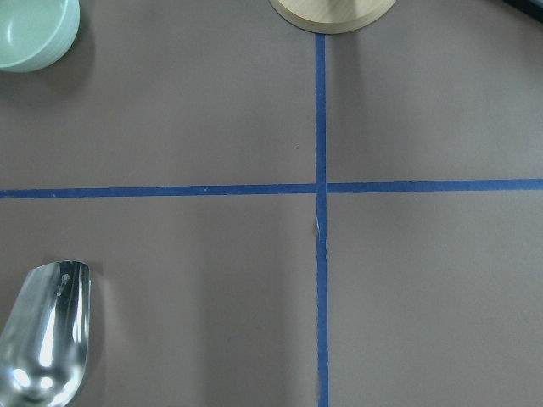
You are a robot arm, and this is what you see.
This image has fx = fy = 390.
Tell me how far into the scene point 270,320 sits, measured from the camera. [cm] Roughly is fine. 39
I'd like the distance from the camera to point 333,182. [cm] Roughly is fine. 39
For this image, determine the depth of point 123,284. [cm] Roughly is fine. 41
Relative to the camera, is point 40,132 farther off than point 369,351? Yes
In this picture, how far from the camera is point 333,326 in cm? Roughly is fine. 38
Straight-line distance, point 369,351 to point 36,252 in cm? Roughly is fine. 36
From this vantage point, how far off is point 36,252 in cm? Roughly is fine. 43
